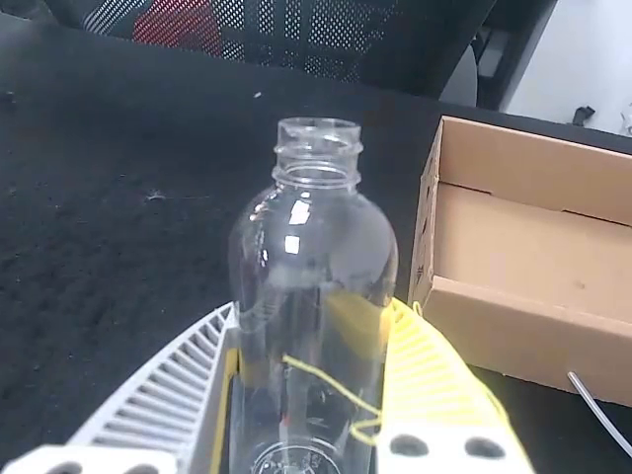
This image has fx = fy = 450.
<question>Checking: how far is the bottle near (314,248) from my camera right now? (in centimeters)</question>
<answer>Somewhere near 9.3 cm.</answer>
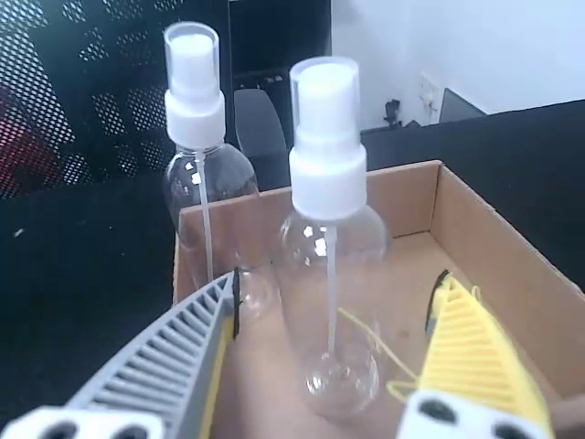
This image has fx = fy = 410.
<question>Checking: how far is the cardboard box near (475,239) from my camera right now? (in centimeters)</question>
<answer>Somewhere near 23.0 cm.</answer>
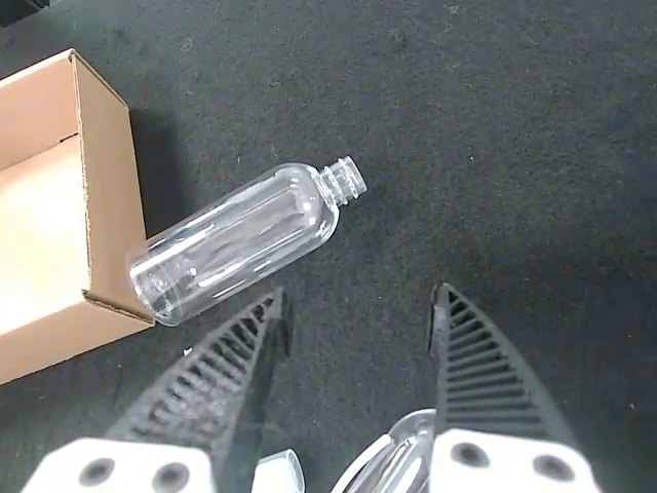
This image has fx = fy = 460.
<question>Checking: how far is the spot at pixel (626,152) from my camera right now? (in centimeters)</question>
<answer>Somewhere near 21.0 cm.</answer>
